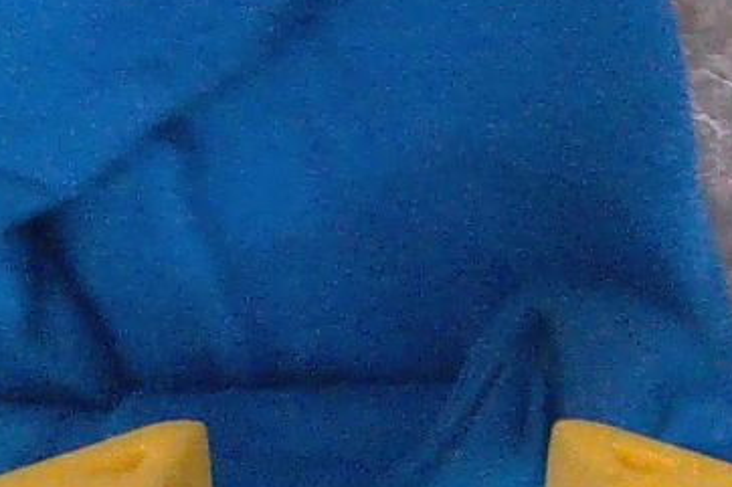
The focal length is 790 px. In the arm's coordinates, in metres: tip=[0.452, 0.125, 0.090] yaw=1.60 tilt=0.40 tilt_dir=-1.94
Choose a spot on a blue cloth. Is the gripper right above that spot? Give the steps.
Blue cloth: at (201, 45)
Going straight down, the gripper lands at: (501, 257)
Error right in the picture ~ -0.059 m
Error up in the picture ~ 0.037 m
Picture right, in the arm's axes = (cos(yaw), sin(yaw)) = (cos(1.60), sin(1.60)) = (-0.029, 1.000)
Picture up, in the arm's axes = (-sin(yaw), cos(yaw)) = (-1.000, -0.029)
Move = error right * picture right + error up * picture up = -0.059 * (-0.029, 1.000) + 0.037 * (-1.000, -0.029) = (-0.035, -0.060) m
Goal = tip + move = (0.452, 0.125) + (-0.035, -0.060) = (0.417, 0.065) m
Distance to move = sqrt((-0.035)**2 + (-0.060)**2) = 0.069 m
Lined up (within 0.02 m)? 0.069 >= 0.02, so no
